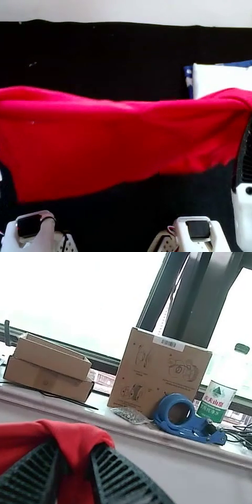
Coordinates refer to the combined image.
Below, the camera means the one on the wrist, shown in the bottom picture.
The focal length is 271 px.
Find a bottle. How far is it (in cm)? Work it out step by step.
Position in the image: (220, 393)
Endpoints: (208, 418), (243, 344)
Span in the image = √((243 − 208)² + (418 − 344)²) = 82 px
True span ≈ 19.2 cm
Distance from the camera = focal length × true span / span in the image = 271 × 19.2 / 82 = 63.5 cm
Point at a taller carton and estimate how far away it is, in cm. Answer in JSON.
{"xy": [163, 372], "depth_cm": 65.7}
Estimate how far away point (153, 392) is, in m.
0.669
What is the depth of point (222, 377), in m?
0.676
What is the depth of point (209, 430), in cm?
64.7
